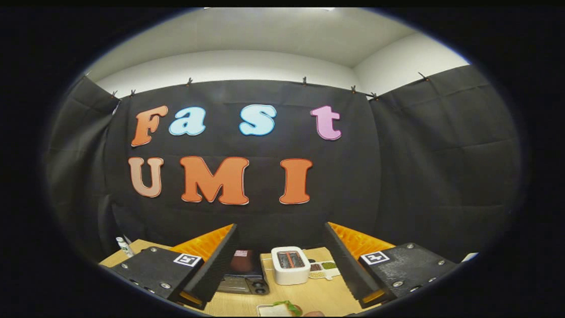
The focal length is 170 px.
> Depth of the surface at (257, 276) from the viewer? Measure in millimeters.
Approximately 420 mm.
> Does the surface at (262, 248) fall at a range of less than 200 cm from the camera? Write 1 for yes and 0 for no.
1
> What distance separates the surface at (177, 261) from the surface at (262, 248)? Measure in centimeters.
About 91.8 cm, straight-line.
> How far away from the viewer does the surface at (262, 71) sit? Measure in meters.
Looks like 1.714 m.
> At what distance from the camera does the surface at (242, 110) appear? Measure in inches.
Roughly 36.0 in.
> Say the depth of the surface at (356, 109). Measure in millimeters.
It's about 1067 mm away.
